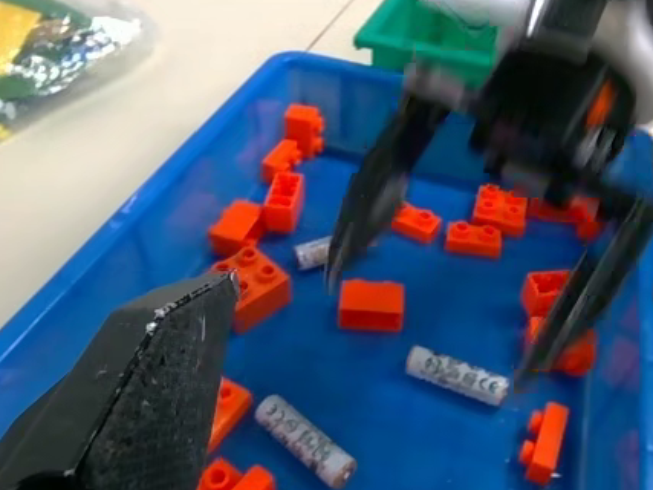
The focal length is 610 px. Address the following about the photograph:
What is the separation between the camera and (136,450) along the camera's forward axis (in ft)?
0.223

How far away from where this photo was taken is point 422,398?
0.265 metres

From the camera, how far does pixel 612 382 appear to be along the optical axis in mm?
234

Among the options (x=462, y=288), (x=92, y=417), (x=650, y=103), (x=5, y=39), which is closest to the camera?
(x=92, y=417)

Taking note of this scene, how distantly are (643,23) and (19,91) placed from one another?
40.4 cm

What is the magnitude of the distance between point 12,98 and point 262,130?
0.187 metres

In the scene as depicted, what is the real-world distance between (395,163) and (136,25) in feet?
1.121

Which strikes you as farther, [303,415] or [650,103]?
[303,415]

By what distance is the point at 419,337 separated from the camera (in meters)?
0.290

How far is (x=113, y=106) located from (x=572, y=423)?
385 millimetres

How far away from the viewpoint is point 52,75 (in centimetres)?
45.3

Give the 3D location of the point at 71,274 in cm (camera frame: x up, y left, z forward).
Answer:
(-1.2, 9.7, 24.2)

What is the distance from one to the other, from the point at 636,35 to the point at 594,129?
0.031 metres

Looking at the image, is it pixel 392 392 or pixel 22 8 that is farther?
pixel 22 8

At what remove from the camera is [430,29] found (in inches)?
18.67

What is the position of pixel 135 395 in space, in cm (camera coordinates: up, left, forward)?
(-1.7, 2.1, 6.9)

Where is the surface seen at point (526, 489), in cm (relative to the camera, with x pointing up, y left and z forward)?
(-9.7, -7.9, 23.3)

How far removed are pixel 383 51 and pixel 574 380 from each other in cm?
22.7

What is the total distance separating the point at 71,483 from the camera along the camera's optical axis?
0.191 ft

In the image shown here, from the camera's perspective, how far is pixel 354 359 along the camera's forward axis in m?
0.282

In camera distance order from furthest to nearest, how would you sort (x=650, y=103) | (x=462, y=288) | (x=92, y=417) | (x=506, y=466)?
(x=462, y=288) → (x=506, y=466) → (x=650, y=103) → (x=92, y=417)

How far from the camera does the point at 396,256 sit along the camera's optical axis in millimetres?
333
